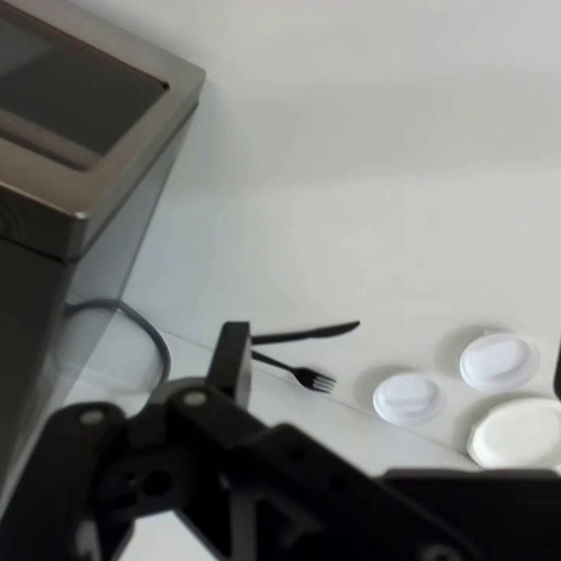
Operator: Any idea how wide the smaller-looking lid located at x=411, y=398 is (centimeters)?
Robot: 9.0
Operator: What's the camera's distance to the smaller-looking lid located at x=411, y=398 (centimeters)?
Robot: 72.6
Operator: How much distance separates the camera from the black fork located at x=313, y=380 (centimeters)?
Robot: 71.8
